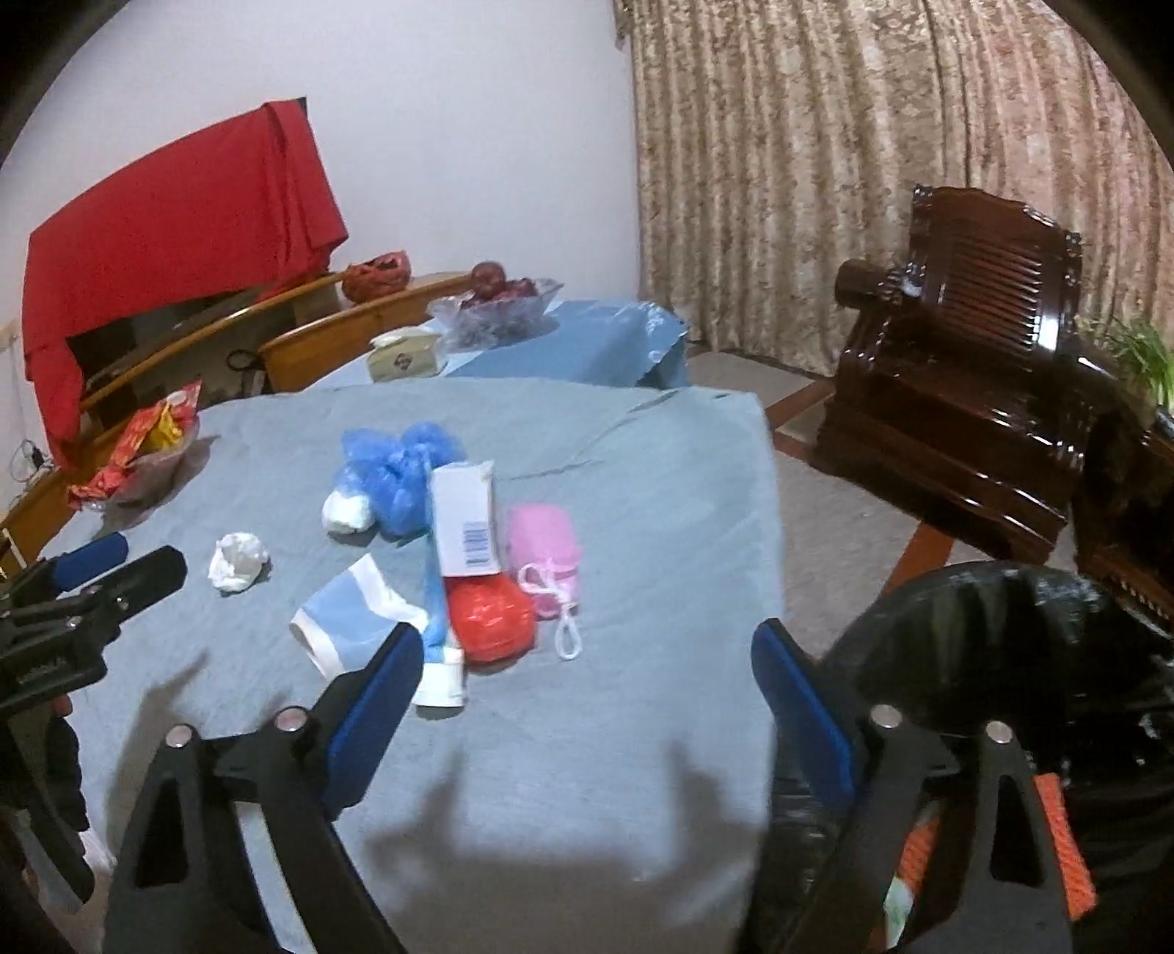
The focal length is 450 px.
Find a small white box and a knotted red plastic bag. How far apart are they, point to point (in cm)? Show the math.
Small white box: pixel (462, 521), depth ≈ 22.0 cm
Knotted red plastic bag: pixel (491, 614), depth ≈ 21.8 cm
Offset across the image ≈ 4.9 cm
Depth offset = 22.0 - 21.8 = 0.2 cm
Total distance = √(offset across the image² + depth offset²) = √(4.9² + 0.2²) = 4.9 cm
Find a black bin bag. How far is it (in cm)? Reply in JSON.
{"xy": [947, 634], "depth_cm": 20.1}
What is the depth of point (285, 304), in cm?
113.1
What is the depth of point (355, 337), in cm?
122.4
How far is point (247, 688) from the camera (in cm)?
21.6
